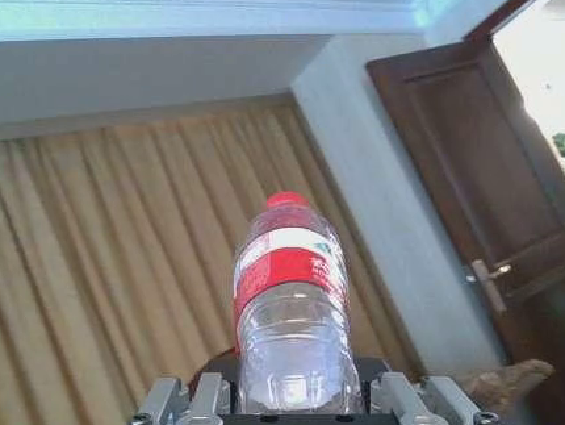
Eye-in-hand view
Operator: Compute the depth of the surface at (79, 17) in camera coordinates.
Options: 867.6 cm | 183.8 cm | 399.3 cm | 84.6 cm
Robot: 183.8 cm
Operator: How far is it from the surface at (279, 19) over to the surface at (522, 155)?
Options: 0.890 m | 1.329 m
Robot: 1.329 m
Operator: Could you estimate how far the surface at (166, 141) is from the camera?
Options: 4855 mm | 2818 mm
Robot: 2818 mm
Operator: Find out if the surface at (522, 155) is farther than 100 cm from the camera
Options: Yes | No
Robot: Yes
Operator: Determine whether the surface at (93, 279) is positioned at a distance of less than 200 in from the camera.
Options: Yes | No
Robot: Yes
